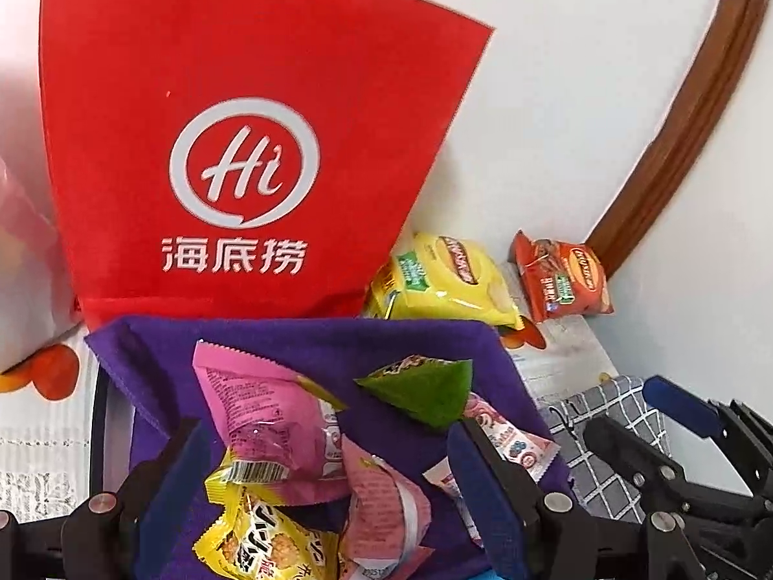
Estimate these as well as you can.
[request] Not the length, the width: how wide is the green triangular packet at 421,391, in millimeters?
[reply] About 49 mm
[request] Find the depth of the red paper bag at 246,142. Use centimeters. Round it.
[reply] About 20 cm
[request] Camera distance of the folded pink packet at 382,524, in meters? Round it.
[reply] About 0.20 m
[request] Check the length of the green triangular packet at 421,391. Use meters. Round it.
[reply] About 0.09 m
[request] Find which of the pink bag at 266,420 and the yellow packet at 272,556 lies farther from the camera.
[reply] The pink bag
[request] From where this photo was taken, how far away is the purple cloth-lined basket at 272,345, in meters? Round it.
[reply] About 0.30 m
